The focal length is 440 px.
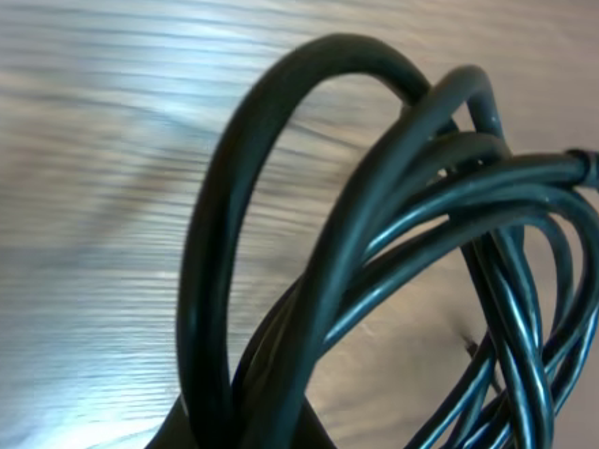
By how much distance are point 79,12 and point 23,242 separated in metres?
0.102

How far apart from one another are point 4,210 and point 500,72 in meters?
0.280

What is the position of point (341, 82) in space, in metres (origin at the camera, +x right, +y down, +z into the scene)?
(0.021, -0.075, 0.235)

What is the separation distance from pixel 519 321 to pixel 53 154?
7.21 inches

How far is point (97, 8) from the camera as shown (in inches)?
7.04

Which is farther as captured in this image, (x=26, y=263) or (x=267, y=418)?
(x=26, y=263)

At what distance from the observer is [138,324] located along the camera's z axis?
213 millimetres

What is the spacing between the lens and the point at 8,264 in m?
0.183

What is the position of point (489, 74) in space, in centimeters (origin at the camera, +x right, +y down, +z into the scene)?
(11.2, -9.0, 27.5)

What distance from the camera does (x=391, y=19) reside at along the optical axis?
0.240m

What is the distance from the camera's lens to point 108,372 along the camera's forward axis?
8.31 inches

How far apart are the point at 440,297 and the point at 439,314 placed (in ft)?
0.040

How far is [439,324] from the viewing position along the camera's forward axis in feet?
0.981

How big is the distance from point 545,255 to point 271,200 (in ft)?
0.674

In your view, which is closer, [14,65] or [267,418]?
[267,418]

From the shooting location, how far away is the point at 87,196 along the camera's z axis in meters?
0.191

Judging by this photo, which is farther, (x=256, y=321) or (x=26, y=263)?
(x=256, y=321)

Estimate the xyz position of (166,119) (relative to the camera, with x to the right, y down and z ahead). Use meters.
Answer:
(-0.062, -0.049, 0.200)

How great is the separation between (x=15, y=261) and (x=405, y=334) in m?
0.225

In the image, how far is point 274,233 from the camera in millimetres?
235

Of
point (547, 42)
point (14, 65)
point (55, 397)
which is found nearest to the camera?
point (14, 65)

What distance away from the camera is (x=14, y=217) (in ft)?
0.590

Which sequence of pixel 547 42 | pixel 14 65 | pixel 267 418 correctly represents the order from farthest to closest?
1. pixel 547 42
2. pixel 14 65
3. pixel 267 418
